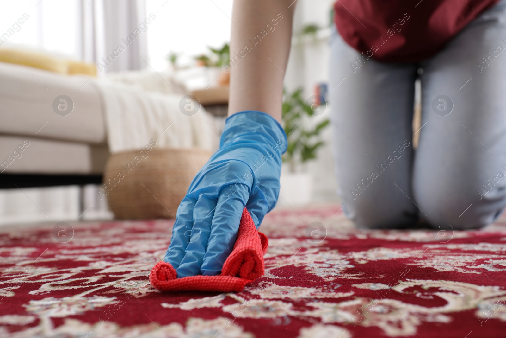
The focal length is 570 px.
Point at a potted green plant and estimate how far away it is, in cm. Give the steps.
Location: (299, 147)
Opposite edges: (296, 203), (301, 90)
Size in the image = √((301 - 296)² + (203 - 90)²) = 113 px
Actual size ≈ 51.7 cm
Depth = focal length × actual size / size in the image = 570 × 51.7 / 113 = 260.8 cm
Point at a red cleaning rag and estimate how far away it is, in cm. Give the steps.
Location: (232, 266)
Opposite edges: (159, 290), (268, 244)
Size in the image = √((268 - 159)² + (290 - 244)²) = 118 px
Actual size ≈ 13.1 cm
Depth = focal length × actual size / size in the image = 570 × 13.1 / 118 = 63.3 cm
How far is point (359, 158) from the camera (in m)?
1.128
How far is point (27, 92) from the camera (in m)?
1.321
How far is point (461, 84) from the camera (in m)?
1.039
